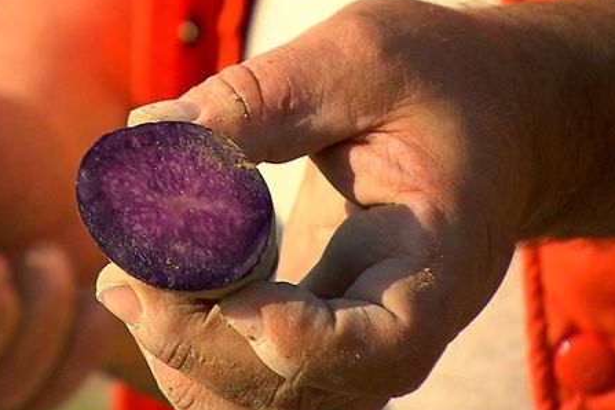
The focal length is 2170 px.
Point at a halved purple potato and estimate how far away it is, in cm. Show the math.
Location: (176, 207)
Edge pixels: (83, 161), (275, 253)
Apparent size = sqrt((275 - 83)^2 + (253 - 161)^2) = 213 px
Actual size: about 4.6 cm
Distance from the camera = focal length * actual size / apparent size = 2170 * 4.6 / 213 = 46.9 cm
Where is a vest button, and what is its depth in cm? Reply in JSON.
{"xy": [586, 365], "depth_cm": 58.0}
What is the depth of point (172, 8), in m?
0.72
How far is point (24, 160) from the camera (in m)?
0.79
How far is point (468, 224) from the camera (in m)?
0.47
